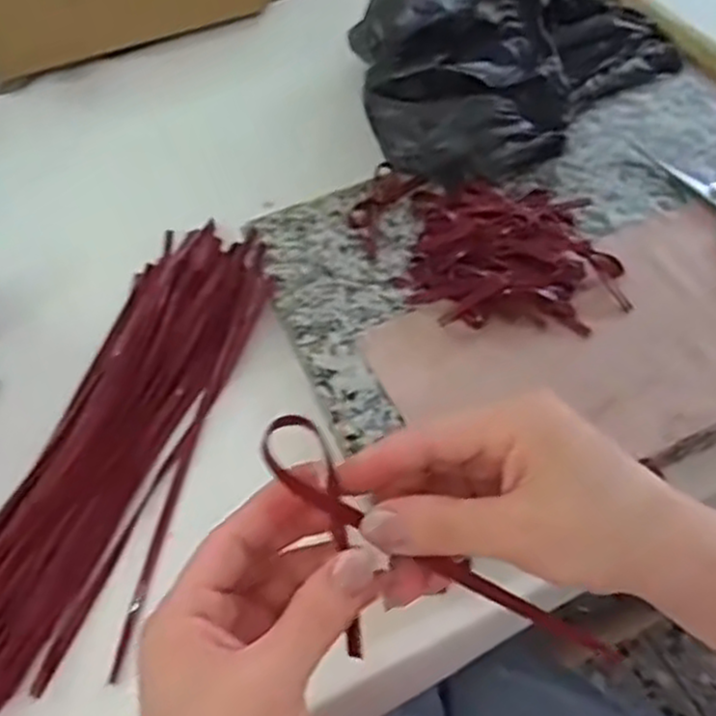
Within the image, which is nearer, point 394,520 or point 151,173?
point 394,520

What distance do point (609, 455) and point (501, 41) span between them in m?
0.484

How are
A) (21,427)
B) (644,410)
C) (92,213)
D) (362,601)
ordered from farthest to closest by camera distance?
(92,213), (21,427), (644,410), (362,601)

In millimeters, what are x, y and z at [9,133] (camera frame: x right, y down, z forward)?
(-291, -187, 645)

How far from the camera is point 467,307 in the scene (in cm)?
49.5

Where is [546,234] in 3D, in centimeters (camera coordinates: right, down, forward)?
(11.8, -7.7, 49.0)

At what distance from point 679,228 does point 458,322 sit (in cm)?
17.4

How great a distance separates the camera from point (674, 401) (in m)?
0.464

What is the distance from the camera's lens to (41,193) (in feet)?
2.133

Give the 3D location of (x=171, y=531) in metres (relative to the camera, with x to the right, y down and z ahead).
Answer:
(-0.111, 0.103, 0.459)

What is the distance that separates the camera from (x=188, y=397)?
1.621ft

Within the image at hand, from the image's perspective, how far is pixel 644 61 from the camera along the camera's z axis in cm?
61.4

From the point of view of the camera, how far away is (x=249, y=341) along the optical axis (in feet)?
1.694

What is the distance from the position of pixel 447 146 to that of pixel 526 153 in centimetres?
5.4

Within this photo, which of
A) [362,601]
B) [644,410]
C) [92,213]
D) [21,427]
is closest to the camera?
[362,601]

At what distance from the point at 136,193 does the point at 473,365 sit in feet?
1.183

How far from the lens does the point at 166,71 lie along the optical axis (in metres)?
0.690

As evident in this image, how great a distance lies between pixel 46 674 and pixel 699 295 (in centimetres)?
44.7

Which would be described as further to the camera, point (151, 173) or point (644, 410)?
point (151, 173)

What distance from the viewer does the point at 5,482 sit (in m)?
0.483

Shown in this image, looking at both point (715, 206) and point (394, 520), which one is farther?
point (715, 206)

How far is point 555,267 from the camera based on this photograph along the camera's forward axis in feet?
1.611

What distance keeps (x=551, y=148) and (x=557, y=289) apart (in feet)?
0.369
